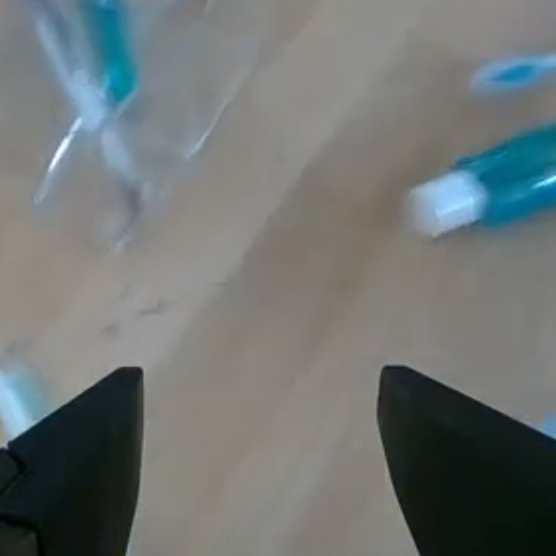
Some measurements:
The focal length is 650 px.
Would a 7 centimetres slot accommodate the white cap near (447, 200) widthwise? Return JSON. -> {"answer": true}
Report the depth value at the white cap near (447, 200). Answer in centimeters. Return JSON. -> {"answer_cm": 25.8}
